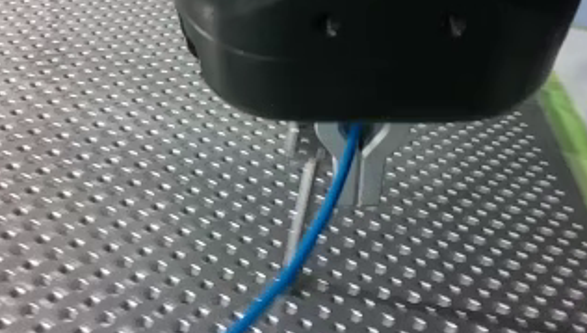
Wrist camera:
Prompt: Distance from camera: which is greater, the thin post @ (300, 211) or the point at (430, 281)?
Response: the point at (430, 281)

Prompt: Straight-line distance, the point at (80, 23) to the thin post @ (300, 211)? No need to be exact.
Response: 36 centimetres

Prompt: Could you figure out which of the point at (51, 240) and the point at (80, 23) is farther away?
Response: the point at (80, 23)

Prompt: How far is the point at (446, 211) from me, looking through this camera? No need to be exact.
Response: 43 centimetres

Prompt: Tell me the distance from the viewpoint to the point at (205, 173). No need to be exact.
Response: 42 centimetres

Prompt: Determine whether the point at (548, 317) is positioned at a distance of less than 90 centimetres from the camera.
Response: yes

